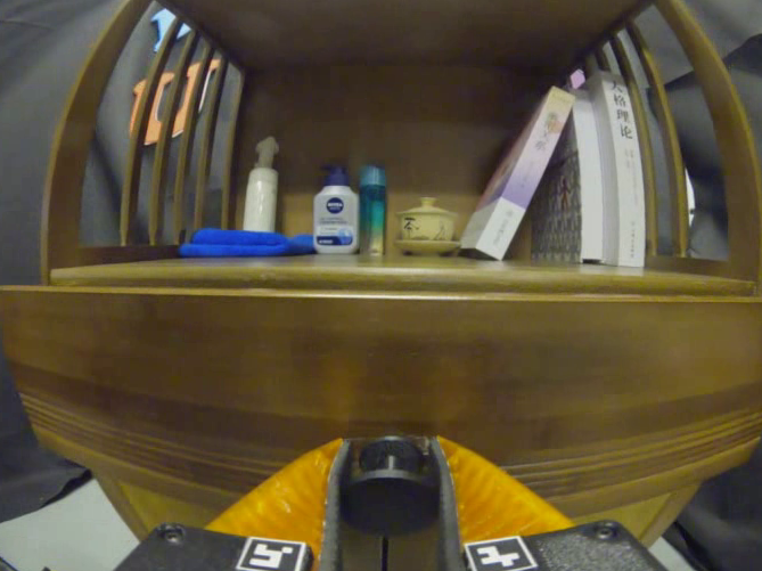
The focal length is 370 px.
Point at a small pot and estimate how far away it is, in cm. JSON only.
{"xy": [427, 223], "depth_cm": 43.8}
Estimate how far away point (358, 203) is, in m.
0.486
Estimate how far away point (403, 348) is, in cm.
16.5
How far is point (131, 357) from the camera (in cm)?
16.9
